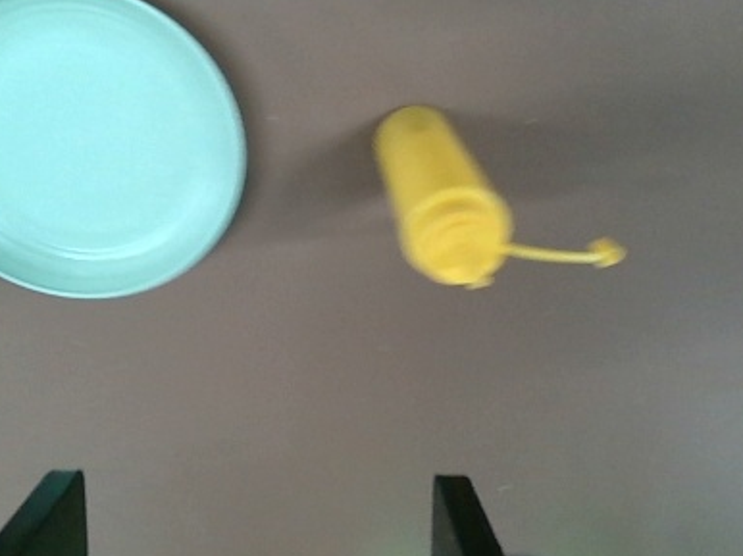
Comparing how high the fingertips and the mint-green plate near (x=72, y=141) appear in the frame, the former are lower.
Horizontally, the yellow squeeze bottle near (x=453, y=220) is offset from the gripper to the right.
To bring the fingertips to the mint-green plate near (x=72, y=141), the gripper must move 13.5 cm left, 8.1 cm up and 30.4 cm forward.
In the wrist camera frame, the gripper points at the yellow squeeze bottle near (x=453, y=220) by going up.
